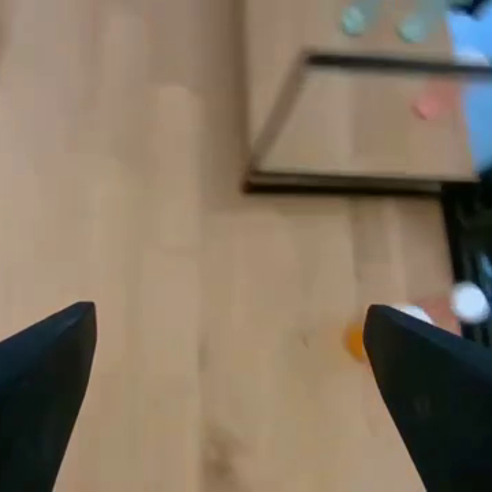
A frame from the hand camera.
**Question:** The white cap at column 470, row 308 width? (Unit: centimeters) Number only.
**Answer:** 2.8

